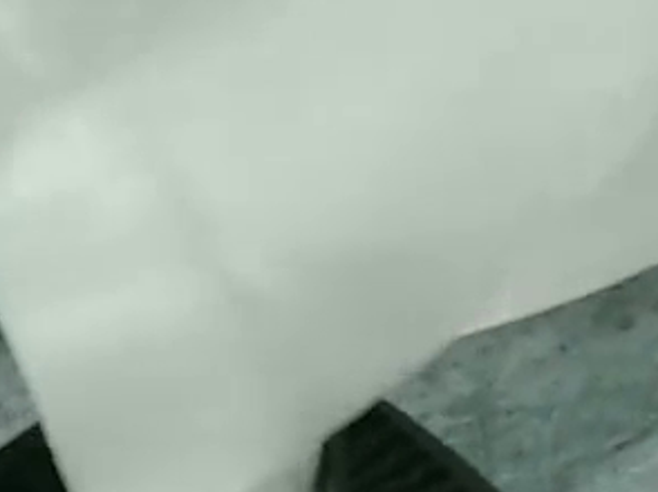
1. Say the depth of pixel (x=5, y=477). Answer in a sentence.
Pixel (x=5, y=477) has a depth from the camera of 10.4 centimeters.
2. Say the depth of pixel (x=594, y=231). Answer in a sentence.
Pixel (x=594, y=231) has a depth from the camera of 12.9 centimeters.
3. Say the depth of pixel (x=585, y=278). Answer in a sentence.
Pixel (x=585, y=278) has a depth from the camera of 13.6 centimeters.
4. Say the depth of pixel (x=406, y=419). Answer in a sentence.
Pixel (x=406, y=419) has a depth from the camera of 12.1 centimeters.
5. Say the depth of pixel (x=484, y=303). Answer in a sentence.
Pixel (x=484, y=303) has a depth from the camera of 12.7 centimeters.
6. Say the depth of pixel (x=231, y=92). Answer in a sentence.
Pixel (x=231, y=92) has a depth from the camera of 9.4 centimeters.
